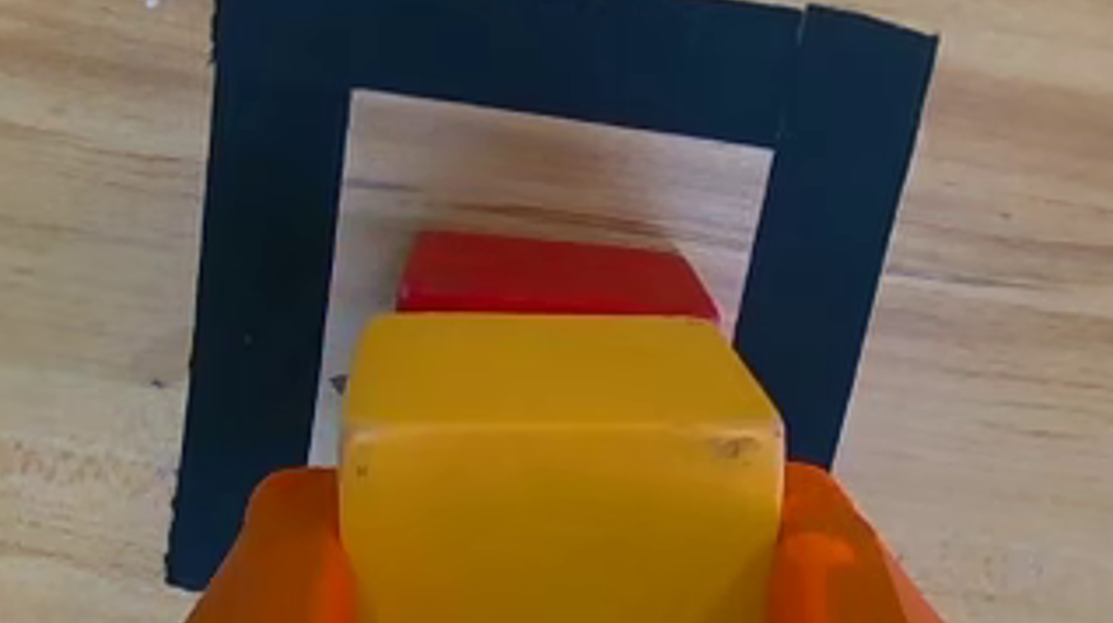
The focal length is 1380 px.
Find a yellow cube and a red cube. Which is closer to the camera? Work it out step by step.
Yellow cube: pixel (558, 568), depth: about 13.0 cm
Red cube: pixel (558, 281), depth: about 18.7 cm
Depths: 13.0 < 18.7
Closer: yellow cube
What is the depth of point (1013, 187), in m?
0.203
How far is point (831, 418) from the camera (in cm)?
21.4
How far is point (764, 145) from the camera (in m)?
0.201
